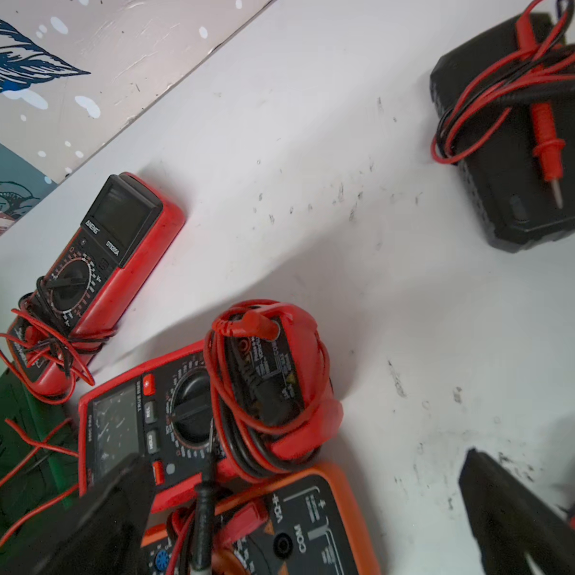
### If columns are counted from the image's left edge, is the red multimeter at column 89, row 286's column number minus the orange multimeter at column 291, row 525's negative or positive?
Negative

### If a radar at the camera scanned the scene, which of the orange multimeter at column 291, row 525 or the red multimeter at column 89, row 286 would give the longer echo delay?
The red multimeter

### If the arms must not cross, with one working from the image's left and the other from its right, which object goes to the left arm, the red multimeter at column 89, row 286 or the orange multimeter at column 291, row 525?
The red multimeter

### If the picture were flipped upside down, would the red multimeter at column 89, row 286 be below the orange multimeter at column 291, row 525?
Yes

